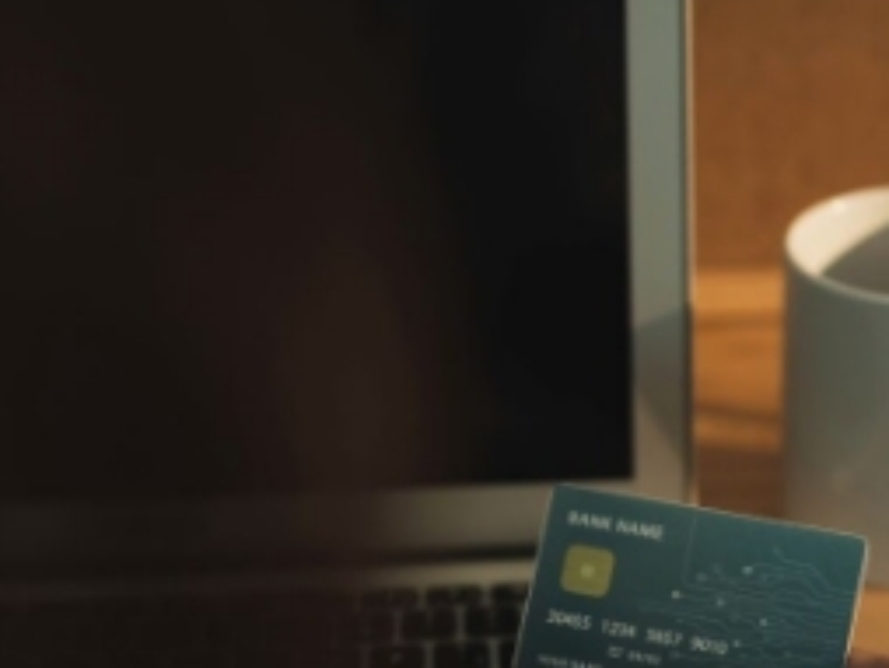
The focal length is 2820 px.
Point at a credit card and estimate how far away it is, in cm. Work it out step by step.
Location: (687, 606)
Endpoints: (533, 589), (855, 620)
Size in the image = sqrt((855 - 533)^2 + (620 - 589)^2) = 323 px
Physical size ≈ 8.3 cm
Distance = focal length * physical size / size in the image = 2820 * 8.3 / 323 = 72.5 cm
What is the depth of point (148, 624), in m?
0.818
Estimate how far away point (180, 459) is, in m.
0.831
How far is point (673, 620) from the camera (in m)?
0.729
